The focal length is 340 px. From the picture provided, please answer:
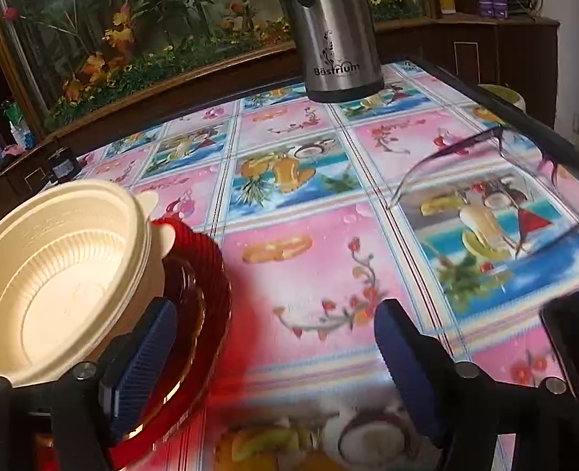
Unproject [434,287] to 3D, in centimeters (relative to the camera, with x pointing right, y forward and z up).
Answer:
(9.0, 19.5, -3.3)

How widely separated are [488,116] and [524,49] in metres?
1.17

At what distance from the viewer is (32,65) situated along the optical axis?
1.06 m

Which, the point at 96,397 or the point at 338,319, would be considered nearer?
the point at 96,397

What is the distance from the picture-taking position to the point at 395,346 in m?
0.10

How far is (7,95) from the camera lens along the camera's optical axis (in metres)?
1.10

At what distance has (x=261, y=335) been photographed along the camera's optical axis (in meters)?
0.20

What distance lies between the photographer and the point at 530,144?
0.28m

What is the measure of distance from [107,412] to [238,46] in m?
1.35

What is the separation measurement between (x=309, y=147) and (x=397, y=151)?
103 mm

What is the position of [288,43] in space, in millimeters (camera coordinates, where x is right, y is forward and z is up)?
(2, 1126, 719)

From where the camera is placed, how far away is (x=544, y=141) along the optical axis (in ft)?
0.84

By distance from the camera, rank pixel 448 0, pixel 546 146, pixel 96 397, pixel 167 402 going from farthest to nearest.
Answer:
1. pixel 448 0
2. pixel 546 146
3. pixel 167 402
4. pixel 96 397

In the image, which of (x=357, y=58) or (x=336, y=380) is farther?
(x=357, y=58)

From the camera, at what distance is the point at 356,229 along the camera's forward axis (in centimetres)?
25.3

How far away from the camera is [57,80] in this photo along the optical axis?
3.733 feet

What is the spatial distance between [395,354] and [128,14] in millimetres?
1434

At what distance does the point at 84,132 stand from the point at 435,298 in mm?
1491

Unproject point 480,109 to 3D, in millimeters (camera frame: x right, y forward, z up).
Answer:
(244, 357, 154)

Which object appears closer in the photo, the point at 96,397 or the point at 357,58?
the point at 96,397

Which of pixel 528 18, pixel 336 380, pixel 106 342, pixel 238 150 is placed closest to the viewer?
pixel 106 342

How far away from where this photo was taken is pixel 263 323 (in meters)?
0.21

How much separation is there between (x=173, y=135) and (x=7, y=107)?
1269 mm
